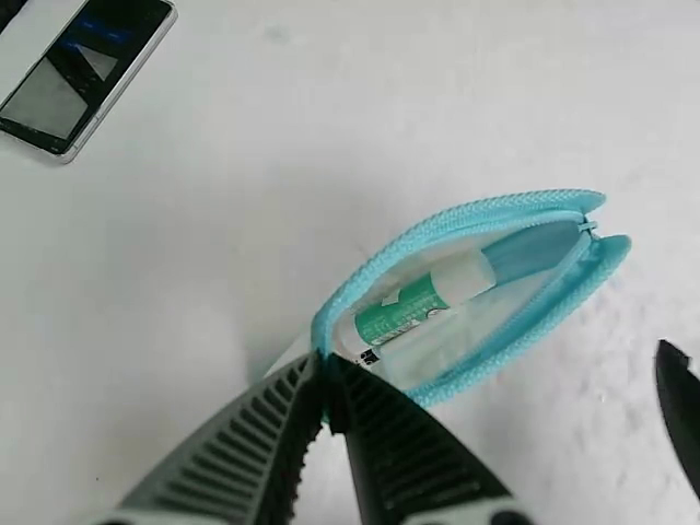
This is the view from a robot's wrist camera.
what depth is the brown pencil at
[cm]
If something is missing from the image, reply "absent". absent
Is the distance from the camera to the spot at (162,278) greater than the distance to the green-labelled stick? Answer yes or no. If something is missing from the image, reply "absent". yes
